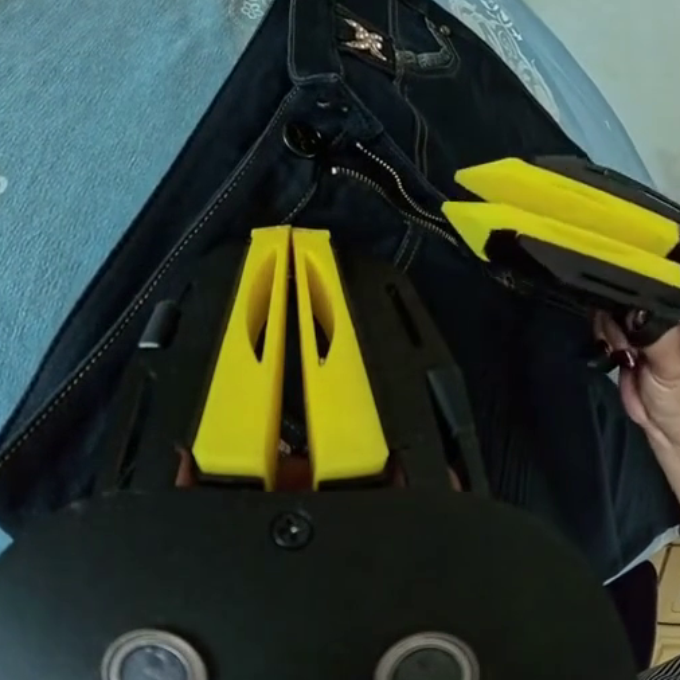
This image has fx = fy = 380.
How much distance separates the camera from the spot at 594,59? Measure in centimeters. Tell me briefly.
The depth of the spot at 594,59 is 82.4 centimeters.
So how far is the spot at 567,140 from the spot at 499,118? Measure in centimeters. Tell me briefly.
The straight-line distance between the spot at 567,140 and the spot at 499,118 is 27.3 centimeters.
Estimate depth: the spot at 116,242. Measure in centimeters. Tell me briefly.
Seen from the camera, the spot at 116,242 lies at a depth of 19.3 centimeters.
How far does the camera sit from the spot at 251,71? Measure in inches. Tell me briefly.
The spot at 251,71 is at a depth of 9.5 inches.
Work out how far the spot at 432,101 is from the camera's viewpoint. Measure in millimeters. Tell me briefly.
The spot at 432,101 is at a depth of 343 millimeters.
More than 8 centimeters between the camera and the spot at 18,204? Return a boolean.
true
